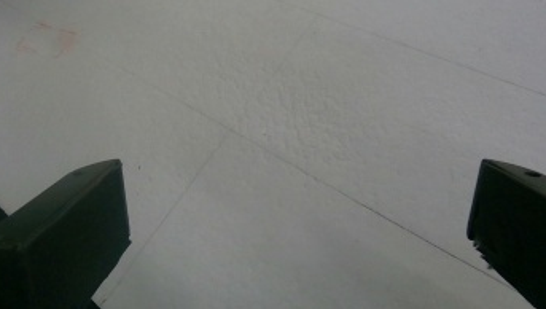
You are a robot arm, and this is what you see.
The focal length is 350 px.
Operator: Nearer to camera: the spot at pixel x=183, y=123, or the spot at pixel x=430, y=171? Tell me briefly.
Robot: The spot at pixel x=430, y=171 is nearer the lens.
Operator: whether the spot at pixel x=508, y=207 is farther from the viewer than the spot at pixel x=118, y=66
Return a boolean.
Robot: false
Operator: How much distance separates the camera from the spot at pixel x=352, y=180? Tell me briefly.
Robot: It's about 17.2 cm away.
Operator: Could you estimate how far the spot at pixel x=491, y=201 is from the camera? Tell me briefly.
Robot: I'd say 8.5 cm.
